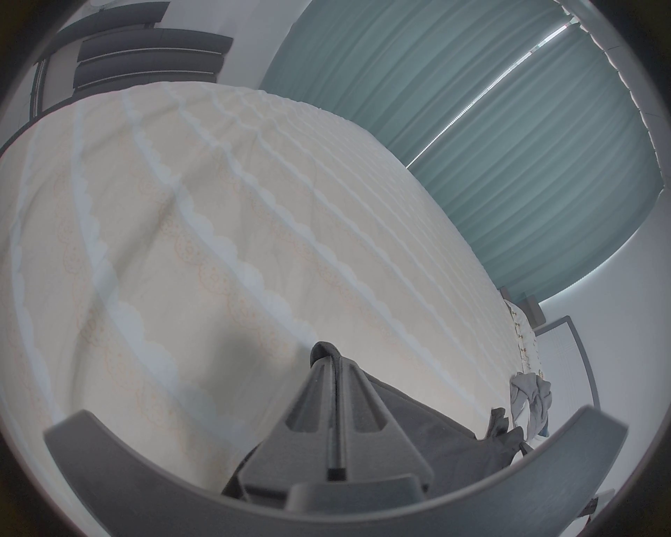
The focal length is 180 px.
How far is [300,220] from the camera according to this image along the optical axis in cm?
18.2

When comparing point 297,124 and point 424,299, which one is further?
point 297,124

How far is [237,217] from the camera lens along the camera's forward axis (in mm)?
139

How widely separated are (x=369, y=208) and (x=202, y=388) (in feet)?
0.997

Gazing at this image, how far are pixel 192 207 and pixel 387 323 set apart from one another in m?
0.207

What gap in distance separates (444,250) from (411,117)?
116.2cm

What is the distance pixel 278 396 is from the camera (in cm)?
9.4

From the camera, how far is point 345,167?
1.088ft

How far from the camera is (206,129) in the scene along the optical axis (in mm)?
167

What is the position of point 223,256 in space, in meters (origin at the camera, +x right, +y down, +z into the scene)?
(-0.079, -0.009, 0.116)

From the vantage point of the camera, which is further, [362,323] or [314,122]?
[314,122]

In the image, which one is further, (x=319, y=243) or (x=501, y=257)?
(x=501, y=257)

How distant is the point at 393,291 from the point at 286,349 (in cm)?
14.7

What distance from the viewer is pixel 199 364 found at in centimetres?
7.9

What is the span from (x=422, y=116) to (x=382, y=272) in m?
1.405

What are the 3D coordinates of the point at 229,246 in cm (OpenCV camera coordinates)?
(-7.8, -1.6, 12.3)

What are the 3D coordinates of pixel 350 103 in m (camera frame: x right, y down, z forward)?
(0.124, -1.291, 1.111)

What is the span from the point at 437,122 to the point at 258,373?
1.550 meters

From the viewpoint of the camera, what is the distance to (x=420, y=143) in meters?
1.059

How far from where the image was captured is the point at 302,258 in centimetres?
15.9

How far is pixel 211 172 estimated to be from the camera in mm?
143

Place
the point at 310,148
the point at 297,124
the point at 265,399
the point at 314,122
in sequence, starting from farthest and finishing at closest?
the point at 314,122 > the point at 297,124 > the point at 310,148 > the point at 265,399

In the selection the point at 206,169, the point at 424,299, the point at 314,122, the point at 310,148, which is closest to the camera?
the point at 206,169
